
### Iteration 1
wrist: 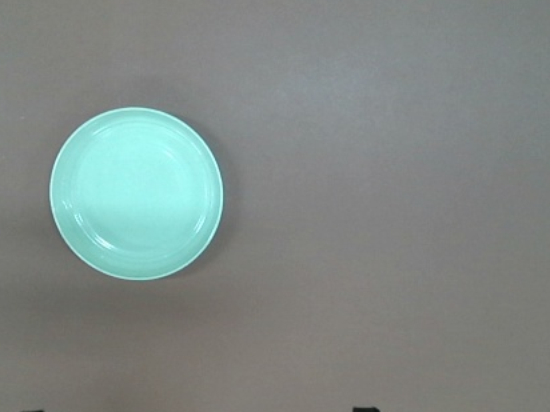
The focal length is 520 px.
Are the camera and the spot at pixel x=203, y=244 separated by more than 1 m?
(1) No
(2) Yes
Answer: 1

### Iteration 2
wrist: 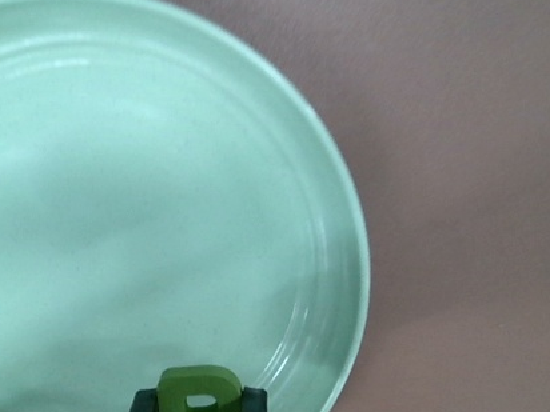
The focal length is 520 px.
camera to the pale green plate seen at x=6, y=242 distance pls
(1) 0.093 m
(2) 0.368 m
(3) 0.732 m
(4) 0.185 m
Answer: 4
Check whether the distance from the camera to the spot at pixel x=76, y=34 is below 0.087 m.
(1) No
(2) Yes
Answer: 1
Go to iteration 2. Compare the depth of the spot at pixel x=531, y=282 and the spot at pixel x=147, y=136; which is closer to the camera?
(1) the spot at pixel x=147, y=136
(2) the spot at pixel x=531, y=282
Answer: 1
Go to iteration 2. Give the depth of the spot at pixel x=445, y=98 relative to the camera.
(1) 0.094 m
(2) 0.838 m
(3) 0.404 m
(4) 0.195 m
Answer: 4
